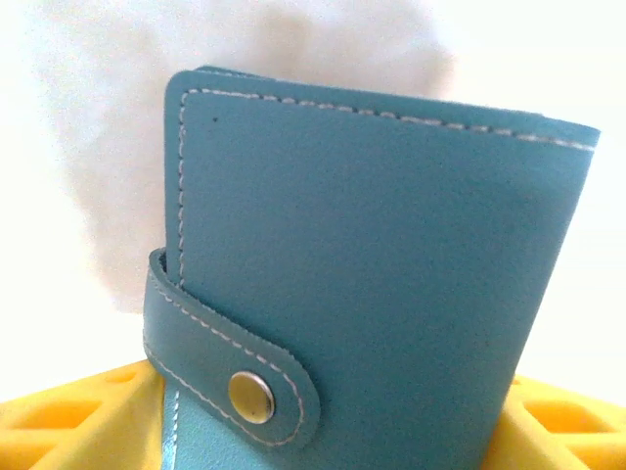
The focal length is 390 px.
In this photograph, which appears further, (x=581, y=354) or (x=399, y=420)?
(x=581, y=354)

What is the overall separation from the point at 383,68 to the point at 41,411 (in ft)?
0.312

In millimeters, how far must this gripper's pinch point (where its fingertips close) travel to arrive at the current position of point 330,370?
33

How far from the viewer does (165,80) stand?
82mm

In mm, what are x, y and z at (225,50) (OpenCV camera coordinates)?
(-17, -39, 80)

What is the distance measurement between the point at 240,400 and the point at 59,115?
72mm

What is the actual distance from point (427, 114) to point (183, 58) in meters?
0.056

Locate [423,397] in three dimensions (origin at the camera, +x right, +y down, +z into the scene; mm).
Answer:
(18, 24, 58)

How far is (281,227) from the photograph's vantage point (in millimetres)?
62

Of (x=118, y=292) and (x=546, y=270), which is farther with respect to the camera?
(x=118, y=292)

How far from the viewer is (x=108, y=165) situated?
0.291 ft

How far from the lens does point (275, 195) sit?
0.061 m

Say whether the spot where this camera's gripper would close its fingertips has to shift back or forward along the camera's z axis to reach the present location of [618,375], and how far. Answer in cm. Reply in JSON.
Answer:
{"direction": "forward", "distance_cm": 3.8}

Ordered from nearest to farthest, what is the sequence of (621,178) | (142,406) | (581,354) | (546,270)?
(546,270)
(142,406)
(621,178)
(581,354)

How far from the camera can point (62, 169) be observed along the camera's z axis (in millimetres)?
89

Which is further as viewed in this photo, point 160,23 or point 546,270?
point 160,23

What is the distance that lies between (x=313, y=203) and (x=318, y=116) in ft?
0.041

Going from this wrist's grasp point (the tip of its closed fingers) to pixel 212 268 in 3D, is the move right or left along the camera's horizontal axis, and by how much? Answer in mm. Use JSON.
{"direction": "left", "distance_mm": 18}

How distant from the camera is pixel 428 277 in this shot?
5.4 centimetres

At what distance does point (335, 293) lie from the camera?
0.196 ft

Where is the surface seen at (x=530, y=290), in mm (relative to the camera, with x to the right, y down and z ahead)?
(30, 7, 50)

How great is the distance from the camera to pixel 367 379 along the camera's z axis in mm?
61

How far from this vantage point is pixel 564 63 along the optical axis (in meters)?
0.085

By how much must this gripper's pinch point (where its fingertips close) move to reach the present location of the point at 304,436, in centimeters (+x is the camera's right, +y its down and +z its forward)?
(-0.1, 0.0, -2.8)

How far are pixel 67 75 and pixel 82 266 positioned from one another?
0.047 metres

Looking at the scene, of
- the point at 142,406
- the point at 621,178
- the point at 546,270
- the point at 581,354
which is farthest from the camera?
the point at 581,354
